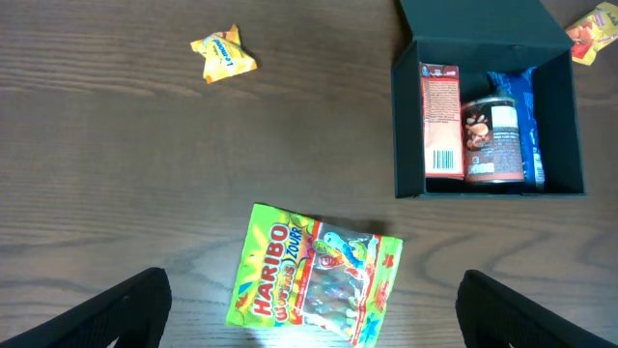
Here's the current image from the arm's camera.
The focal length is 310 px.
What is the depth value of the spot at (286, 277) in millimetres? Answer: 364
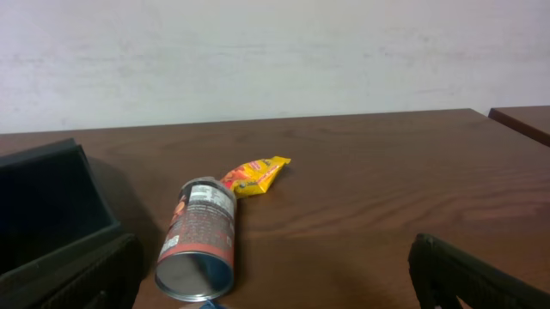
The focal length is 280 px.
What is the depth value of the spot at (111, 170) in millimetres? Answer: 445
